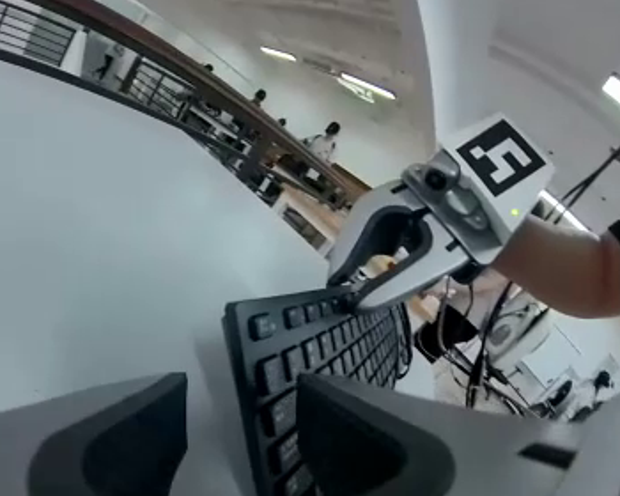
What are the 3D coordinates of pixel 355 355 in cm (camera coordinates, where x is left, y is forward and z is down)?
(-3.5, 18.9, 7.6)

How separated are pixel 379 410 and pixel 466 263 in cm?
17.1

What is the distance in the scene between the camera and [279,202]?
139.0cm

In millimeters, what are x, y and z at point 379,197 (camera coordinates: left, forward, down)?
(-60, 231, -43)

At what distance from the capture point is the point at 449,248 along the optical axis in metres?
0.209

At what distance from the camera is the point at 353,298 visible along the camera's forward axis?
8.20 inches

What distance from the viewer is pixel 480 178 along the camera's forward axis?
0.633ft

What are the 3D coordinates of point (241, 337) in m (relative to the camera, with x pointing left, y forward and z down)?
(0.026, 0.099, 0.036)

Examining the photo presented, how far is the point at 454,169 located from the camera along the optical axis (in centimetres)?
20.1

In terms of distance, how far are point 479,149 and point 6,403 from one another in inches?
12.85

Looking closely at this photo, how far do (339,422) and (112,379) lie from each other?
0.385ft

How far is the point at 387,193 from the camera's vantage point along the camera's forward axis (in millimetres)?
231

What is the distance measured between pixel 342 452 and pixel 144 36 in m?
0.984

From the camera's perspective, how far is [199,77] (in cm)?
77.8

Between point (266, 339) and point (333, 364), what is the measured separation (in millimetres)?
64

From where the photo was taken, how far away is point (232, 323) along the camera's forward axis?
0.326ft

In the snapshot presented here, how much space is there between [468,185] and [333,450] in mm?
200

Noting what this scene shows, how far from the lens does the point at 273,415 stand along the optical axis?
3.88 inches
